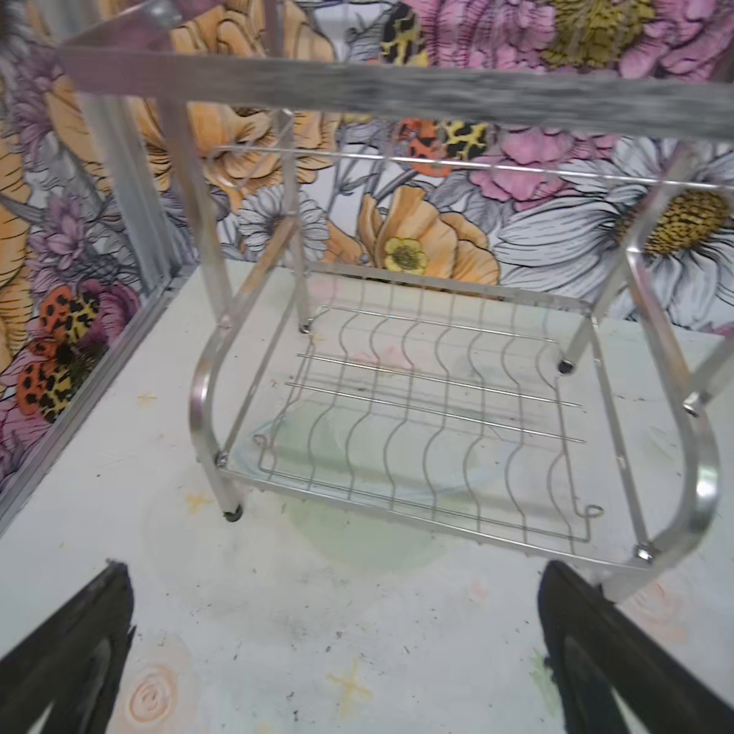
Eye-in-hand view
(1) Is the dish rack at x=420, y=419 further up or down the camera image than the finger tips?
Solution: up
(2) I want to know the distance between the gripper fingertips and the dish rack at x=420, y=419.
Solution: approximately 349 millimeters
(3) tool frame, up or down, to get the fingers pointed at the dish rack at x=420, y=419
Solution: down
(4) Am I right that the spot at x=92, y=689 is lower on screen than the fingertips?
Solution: yes
